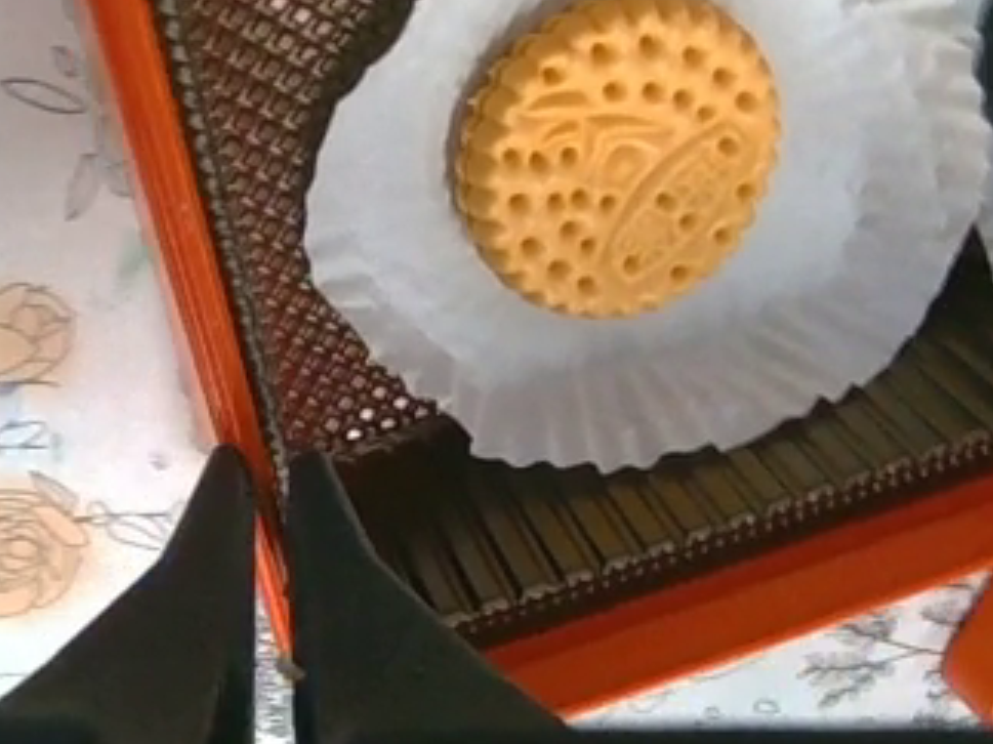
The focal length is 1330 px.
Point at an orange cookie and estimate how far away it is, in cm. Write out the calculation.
Position in the image: (625, 124)
Edge pixels: (498, 273), (743, 27)
Span in pixels = √((743 − 498)² + (273 − 27)²) = 347 px
True span ≈ 4.7 cm
Distance from the camera = focal length × true span ÷ span in pixels = 1330 × 4.7 ÷ 347 = 18.0 cm
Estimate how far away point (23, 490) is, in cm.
20.6
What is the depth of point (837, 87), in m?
0.190
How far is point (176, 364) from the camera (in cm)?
20.2
